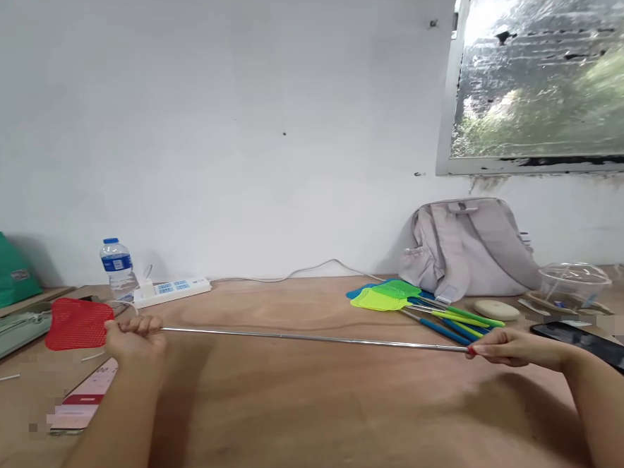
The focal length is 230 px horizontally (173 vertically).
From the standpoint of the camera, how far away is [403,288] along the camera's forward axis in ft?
2.052

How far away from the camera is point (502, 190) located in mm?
803

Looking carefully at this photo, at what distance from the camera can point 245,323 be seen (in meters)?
0.489

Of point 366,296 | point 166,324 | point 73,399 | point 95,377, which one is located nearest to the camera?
point 73,399

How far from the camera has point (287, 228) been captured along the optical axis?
0.721 m

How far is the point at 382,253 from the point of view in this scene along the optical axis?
78.6 centimetres

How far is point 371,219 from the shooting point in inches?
29.57

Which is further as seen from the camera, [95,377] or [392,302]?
[392,302]

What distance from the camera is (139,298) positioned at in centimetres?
56.9

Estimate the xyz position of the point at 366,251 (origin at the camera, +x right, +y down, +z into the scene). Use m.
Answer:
(0.180, 0.080, 0.777)

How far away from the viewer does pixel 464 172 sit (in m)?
0.824

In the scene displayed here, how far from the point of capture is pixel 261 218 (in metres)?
0.706

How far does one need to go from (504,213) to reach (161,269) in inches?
42.79

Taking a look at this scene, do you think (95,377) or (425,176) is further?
(425,176)

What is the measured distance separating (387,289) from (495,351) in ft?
0.987

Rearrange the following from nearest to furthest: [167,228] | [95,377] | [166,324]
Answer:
[95,377]
[166,324]
[167,228]

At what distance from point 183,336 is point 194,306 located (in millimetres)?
115

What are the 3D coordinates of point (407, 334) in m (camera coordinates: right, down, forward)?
(0.189, 0.266, 0.462)

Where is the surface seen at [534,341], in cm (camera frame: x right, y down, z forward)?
(30.7, 19.8, 33.7)

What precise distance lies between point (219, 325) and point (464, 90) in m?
1.108

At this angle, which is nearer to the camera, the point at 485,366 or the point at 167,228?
the point at 485,366

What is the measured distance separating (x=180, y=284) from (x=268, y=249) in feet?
0.984

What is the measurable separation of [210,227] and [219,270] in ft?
0.632
